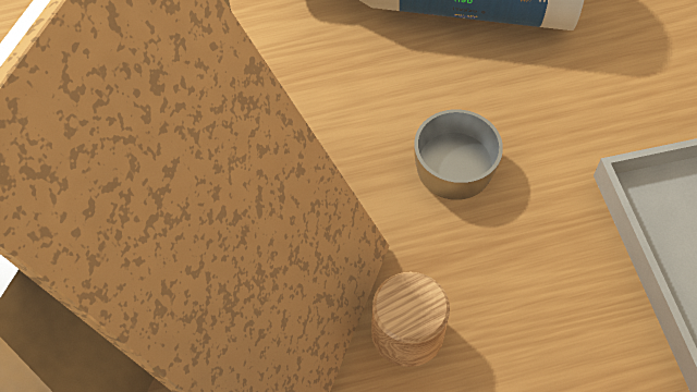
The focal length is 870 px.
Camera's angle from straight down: 31 deg
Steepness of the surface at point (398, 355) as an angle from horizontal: 90 deg
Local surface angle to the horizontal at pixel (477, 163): 0 deg
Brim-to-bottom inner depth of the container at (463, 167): 1.3 centimeters
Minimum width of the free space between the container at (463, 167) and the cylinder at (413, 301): 4.7 centimeters
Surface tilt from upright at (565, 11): 4 deg
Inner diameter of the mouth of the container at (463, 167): 3.3 centimeters
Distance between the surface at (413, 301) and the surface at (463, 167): 7.9 centimeters
